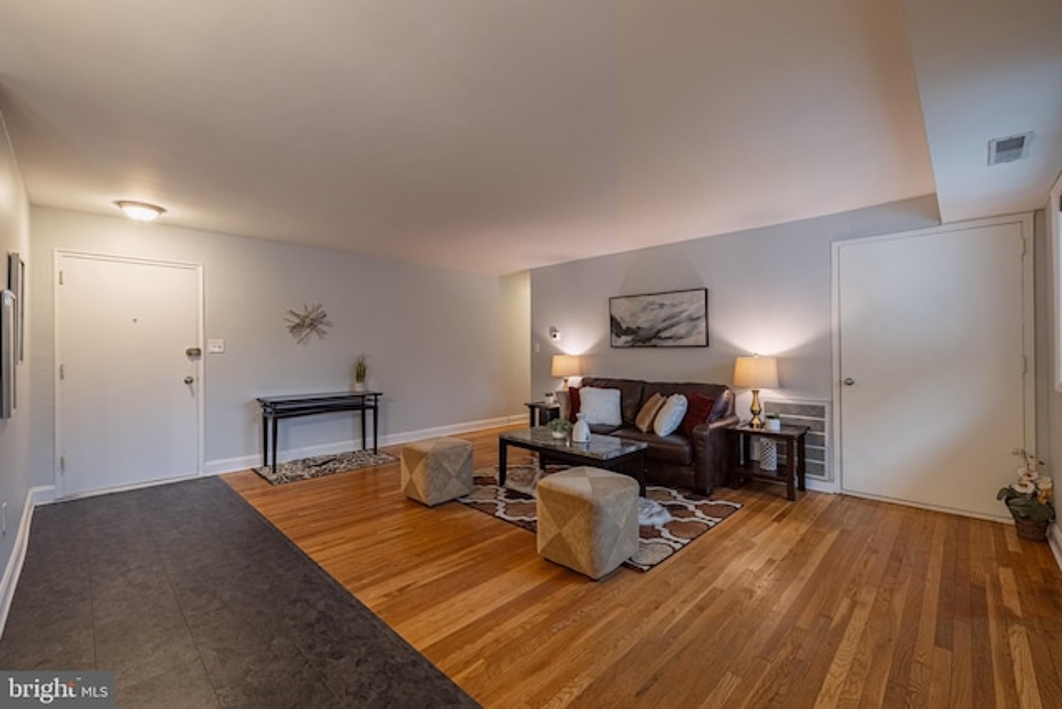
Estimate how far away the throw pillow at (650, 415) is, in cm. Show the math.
Edges: (658, 392), (640, 431)
Physical size ~ 39.6 cm
Size in pixels = sqrt((658 - 640)**2 + (431 - 392)**2) = 43 px
Focal length ~ 460 px
Distance = focal length * physical size / size in pixels = 460 * 39.6 / 43 = 423.6 cm
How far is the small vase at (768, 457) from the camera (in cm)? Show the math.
Edges: (768, 438), (768, 471)
Physical size ~ 28.1 cm
Size in pixels = 471 - 438 = 33 px
Distance = focal length * physical size / size in pixels = 460 * 28.1 / 33 = 391.7 cm
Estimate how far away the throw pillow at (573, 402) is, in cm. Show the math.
Edges: (574, 387), (574, 423)
Physical size ~ 39.0 cm
Size in pixels = 423 - 387 = 36 px
Distance = focal length * physical size / size in pixels = 460 * 39.0 / 36 = 498.3 cm
